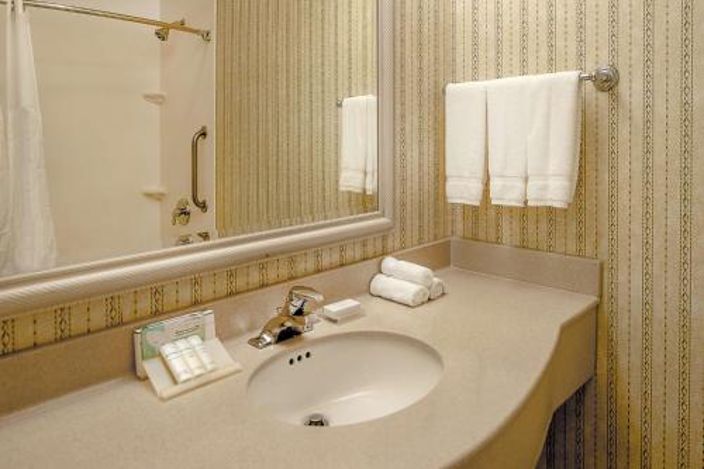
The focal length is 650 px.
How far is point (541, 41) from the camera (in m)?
1.694
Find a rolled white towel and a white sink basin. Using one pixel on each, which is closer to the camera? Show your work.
Rolled white towel: pixel (399, 290), depth: about 160.7 cm
White sink basin: pixel (345, 378), depth: about 142.4 cm
Comparison: 142.4 < 160.7
Answer: white sink basin
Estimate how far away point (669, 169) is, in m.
1.509
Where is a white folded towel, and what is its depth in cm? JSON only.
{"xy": [554, 138], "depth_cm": 158.9}
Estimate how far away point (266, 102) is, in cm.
149.1
